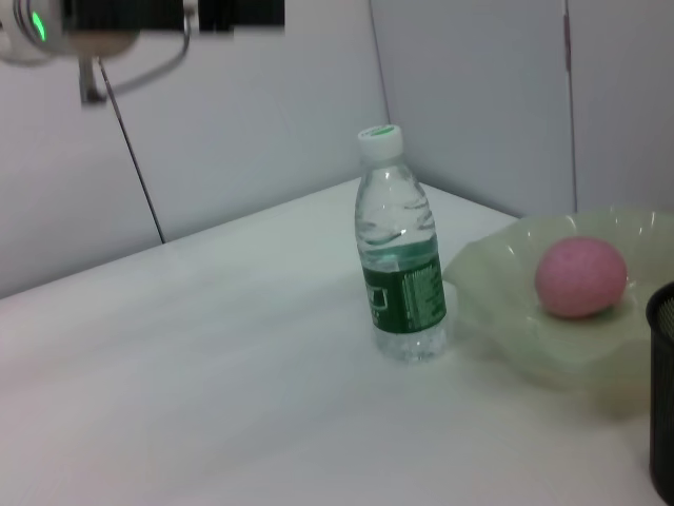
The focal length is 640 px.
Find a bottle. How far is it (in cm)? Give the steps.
Position in the image: (396, 237)
Edge pixels: (379, 126), (415, 361)
Size in the image = √((415 − 379)² + (361 − 126)²) = 238 px
Real size ≈ 18.5 cm
Depth = focal length × real size ÷ size in the image = 640 × 18.5 ÷ 238 = 49.7 cm
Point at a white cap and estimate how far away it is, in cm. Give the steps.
Position in the image: (380, 141)
Edge pixels: (362, 146), (402, 140)
Size in the image = √((402 − 362)² + (146 − 140)²) = 40 px
Real size ≈ 2.8 cm
Depth = focal length × real size ÷ size in the image = 640 × 2.8 ÷ 40 = 44.8 cm
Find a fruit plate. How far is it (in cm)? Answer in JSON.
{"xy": [551, 357], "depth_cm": 39.1}
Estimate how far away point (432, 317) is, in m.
0.485
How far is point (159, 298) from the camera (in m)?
0.701
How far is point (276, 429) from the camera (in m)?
0.459
